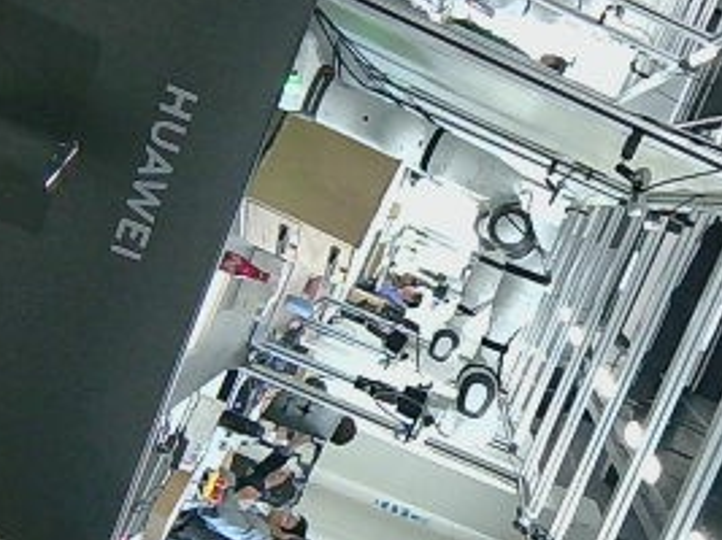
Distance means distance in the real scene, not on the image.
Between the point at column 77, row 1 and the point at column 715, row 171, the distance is 66.3 inches.
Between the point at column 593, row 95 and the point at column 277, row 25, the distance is 60.9 inches.
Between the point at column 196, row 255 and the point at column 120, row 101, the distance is 3.8 inches.
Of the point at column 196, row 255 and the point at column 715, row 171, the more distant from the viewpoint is the point at column 715, row 171.
